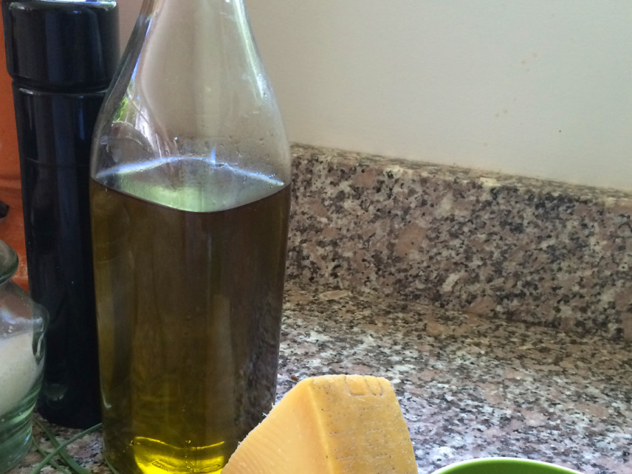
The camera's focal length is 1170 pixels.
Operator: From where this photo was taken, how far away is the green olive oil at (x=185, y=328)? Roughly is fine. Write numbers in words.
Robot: fifty-one centimetres
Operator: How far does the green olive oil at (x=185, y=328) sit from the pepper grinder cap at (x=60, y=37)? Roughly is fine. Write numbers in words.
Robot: thirteen centimetres
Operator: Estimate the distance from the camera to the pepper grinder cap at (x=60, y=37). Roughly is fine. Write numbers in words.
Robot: forty-nine centimetres
